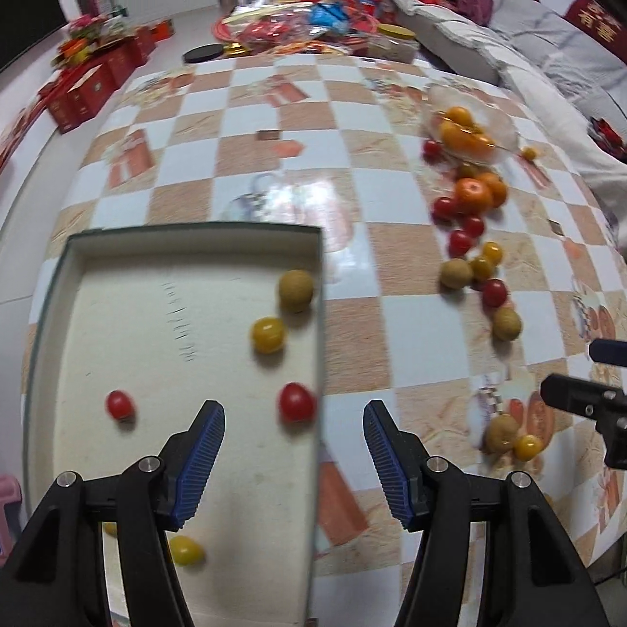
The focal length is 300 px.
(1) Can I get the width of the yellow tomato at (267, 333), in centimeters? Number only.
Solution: 2.2
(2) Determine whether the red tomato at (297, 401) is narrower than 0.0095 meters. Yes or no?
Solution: no
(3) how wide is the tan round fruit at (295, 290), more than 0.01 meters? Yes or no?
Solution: yes
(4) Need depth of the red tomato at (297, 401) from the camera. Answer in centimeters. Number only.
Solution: 16.9
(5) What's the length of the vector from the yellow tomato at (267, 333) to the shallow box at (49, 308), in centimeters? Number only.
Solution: 17.5
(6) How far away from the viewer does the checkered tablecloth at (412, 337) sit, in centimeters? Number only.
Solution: 20.0
